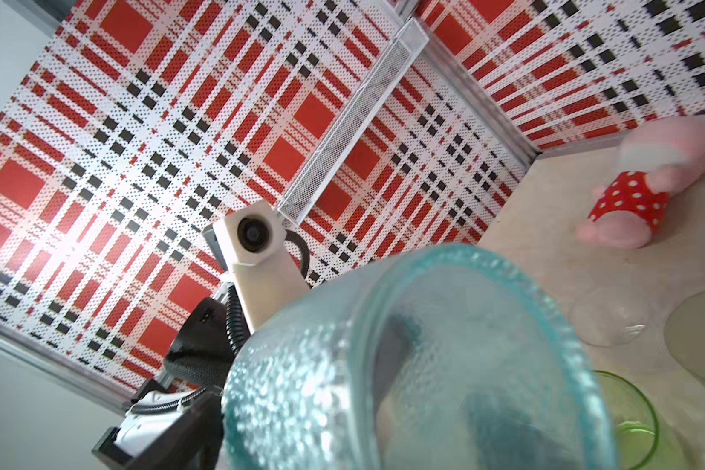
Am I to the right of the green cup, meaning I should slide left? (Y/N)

N

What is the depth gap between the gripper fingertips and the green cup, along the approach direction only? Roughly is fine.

6 cm

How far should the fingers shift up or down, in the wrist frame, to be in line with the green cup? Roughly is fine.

15 cm down

